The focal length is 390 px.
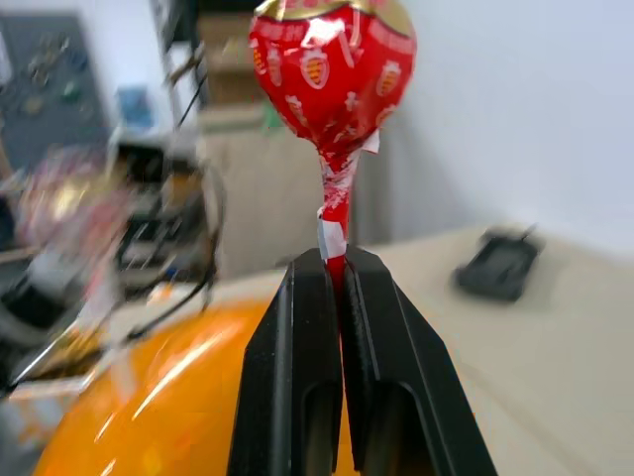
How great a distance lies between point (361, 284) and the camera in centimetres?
7.3

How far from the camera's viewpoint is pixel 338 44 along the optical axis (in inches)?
2.64

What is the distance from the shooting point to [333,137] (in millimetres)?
76

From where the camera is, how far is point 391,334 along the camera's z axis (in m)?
0.06

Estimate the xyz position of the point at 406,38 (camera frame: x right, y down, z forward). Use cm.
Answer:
(1.8, -3.7, 7.2)

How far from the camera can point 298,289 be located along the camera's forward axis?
0.07 m

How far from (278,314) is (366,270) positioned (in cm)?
2.0

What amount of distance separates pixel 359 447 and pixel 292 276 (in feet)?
0.10

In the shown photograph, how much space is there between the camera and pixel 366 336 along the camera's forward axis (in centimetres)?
6.3

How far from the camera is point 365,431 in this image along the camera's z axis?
6.2 cm

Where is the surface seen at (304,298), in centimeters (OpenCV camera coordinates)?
(-0.1, 1.1, 7.0)

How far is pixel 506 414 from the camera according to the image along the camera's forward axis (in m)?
0.36

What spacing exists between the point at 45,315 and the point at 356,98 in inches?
14.57

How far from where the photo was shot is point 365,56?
0.07 meters

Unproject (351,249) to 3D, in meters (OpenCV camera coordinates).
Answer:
(0.009, 0.003, 0.085)

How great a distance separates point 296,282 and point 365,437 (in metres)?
0.03
